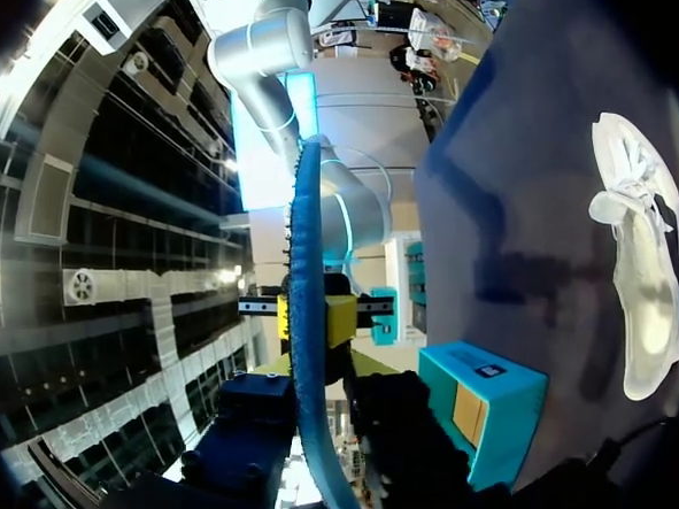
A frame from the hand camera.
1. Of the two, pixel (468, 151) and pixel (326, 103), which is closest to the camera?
pixel (468, 151)
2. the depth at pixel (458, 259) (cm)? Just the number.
64.2
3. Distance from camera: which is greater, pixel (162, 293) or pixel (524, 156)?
pixel (162, 293)
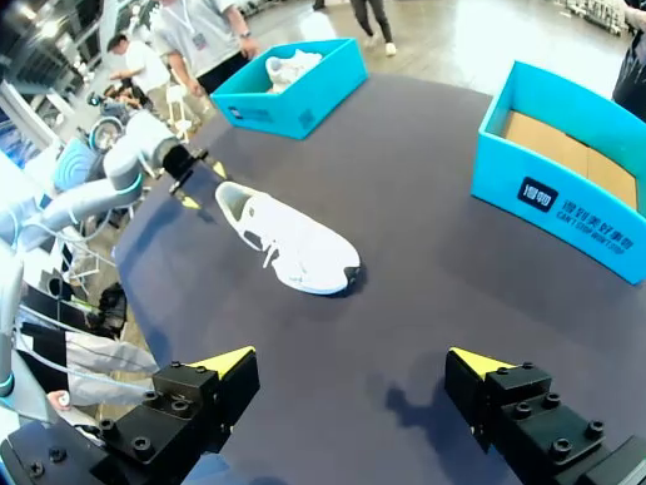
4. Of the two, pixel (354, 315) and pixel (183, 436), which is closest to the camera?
pixel (183, 436)
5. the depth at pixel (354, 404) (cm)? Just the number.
32.0
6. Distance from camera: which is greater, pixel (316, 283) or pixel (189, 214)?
pixel (189, 214)
